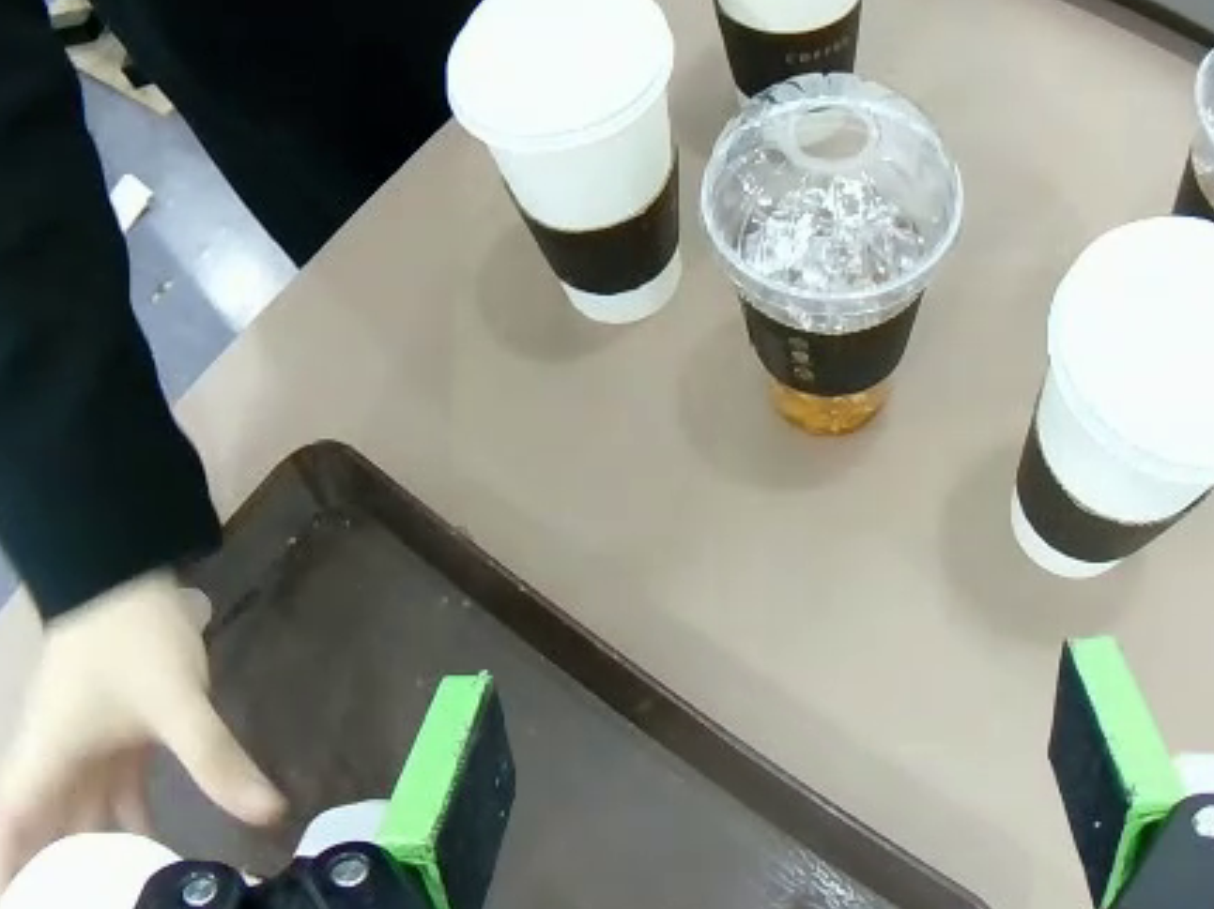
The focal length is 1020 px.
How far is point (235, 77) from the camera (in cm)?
57.0
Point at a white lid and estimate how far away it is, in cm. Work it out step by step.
Position in the image: (561, 57)
Opposite edges: (449, 59), (671, 59)
Apparent span = 671 - 449 = 222 px
Actual span ≈ 8.7 cm
Distance = focal length · actual span / apparent span = 1020 · 8.7 / 222 = 40.0 cm
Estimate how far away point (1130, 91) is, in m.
0.530
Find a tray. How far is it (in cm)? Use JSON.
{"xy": [674, 873], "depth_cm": 38.2}
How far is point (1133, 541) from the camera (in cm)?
36.3
